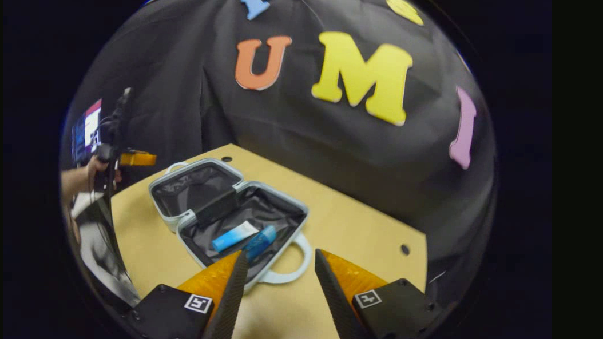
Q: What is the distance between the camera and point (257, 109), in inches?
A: Estimated at 29.2 inches.
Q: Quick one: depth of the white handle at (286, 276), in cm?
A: That's 31.7 centimeters.
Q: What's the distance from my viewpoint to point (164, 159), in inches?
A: It's about 34.4 inches away.
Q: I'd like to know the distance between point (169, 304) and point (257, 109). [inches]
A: ~31.1 inches
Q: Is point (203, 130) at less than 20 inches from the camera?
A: Nope.
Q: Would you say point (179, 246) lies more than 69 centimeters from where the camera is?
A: Nope.
